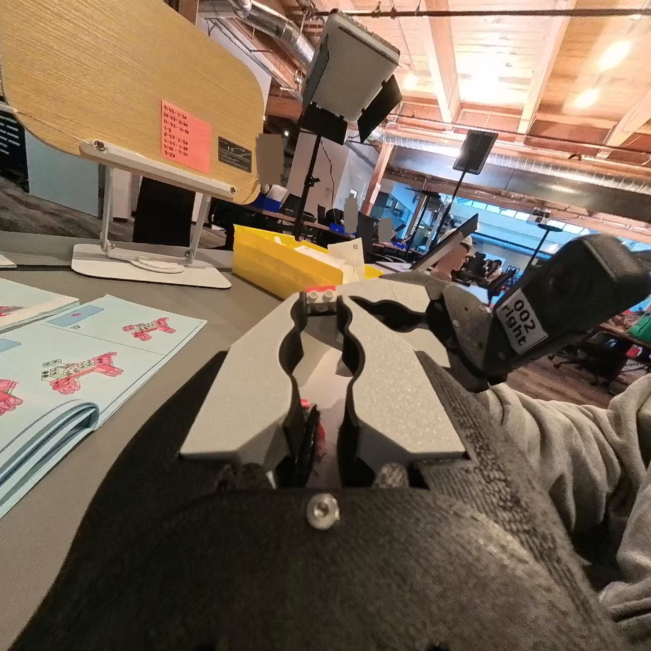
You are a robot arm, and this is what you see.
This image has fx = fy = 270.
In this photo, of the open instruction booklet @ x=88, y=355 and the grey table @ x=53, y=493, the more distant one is the open instruction booklet.
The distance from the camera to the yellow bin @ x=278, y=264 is 21.1 in.
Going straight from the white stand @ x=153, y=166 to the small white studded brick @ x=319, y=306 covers 16.2 in.
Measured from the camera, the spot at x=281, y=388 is 3.2 in away.
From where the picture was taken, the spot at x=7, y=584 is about 4.4 in away.
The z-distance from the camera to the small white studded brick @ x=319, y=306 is 5.5 in.
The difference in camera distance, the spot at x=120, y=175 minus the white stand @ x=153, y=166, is 113.9 in.
